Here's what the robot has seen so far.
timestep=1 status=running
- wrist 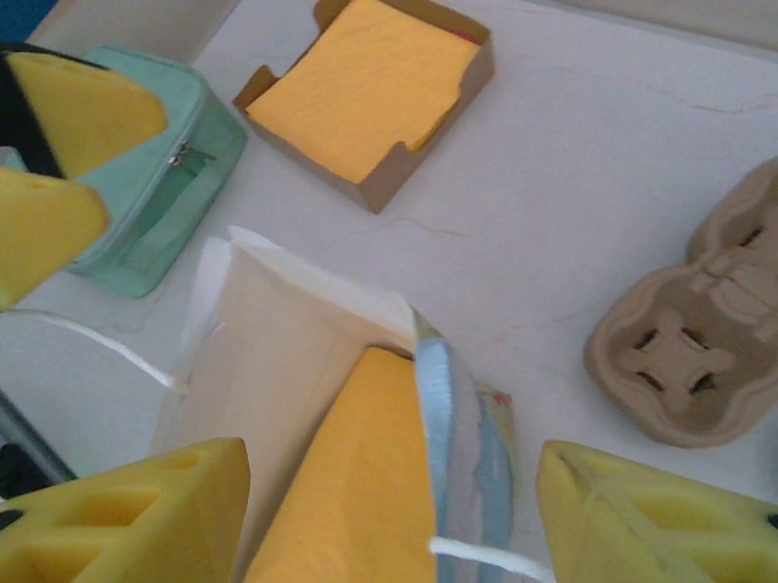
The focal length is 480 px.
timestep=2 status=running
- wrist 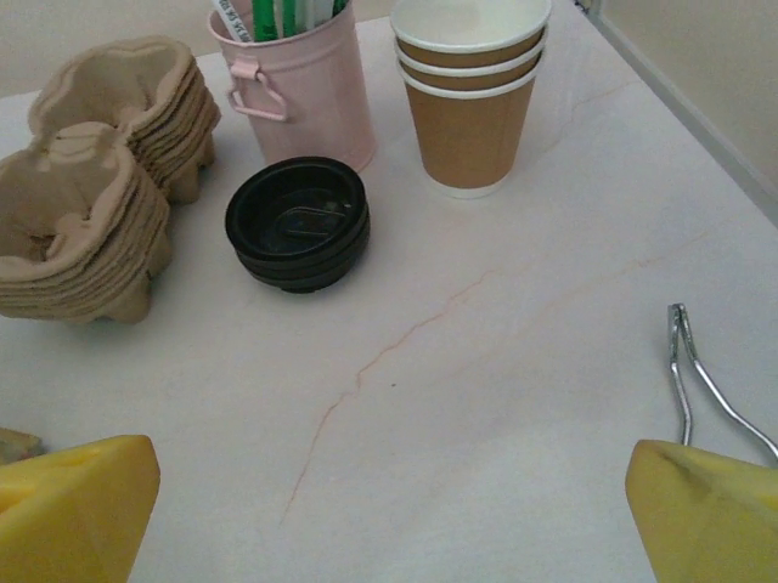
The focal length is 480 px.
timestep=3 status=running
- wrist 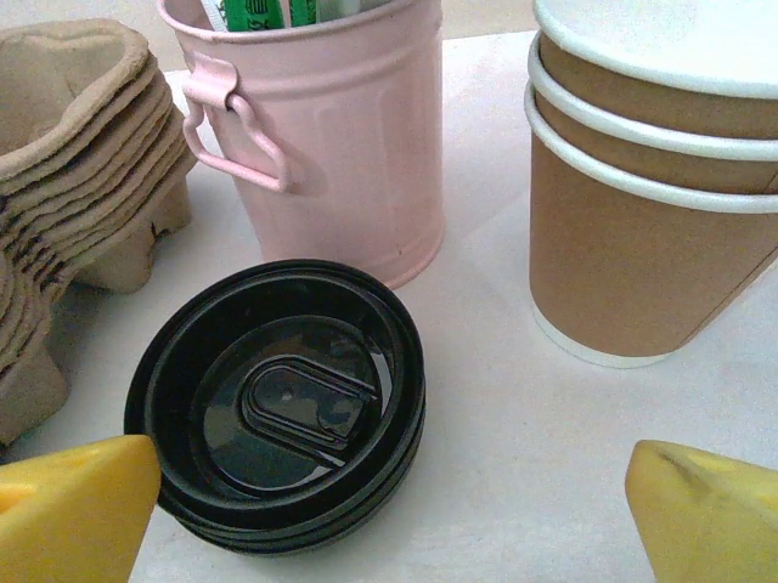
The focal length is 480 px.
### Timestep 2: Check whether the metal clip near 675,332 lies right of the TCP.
Yes

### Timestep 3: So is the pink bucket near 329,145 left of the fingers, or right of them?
That's left.

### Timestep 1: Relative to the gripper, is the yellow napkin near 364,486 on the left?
Yes

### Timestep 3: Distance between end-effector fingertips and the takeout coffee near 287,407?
It's 68 mm.

